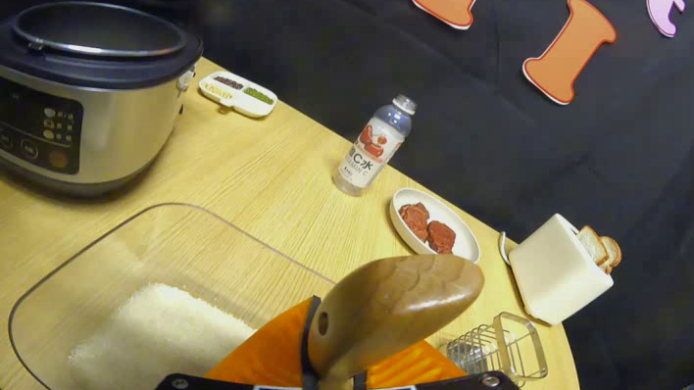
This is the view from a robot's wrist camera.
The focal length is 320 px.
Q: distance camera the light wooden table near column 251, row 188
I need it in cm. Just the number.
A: 40.5
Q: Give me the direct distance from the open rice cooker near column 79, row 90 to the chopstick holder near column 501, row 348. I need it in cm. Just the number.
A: 42.1
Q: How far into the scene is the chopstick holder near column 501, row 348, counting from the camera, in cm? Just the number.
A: 24.4
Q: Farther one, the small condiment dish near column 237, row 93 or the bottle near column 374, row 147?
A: small condiment dish
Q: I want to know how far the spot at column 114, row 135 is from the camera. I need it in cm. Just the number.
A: 19.1
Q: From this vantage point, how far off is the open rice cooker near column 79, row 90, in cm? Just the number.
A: 14.1
